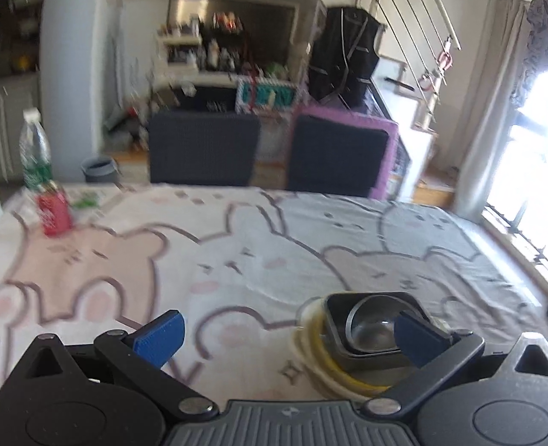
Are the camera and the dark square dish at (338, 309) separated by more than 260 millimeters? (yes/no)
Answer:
yes
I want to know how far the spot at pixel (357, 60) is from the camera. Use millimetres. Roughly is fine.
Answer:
1837
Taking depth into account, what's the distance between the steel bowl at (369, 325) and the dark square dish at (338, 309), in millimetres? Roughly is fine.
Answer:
48
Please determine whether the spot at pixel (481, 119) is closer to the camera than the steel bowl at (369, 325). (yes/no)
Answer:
no
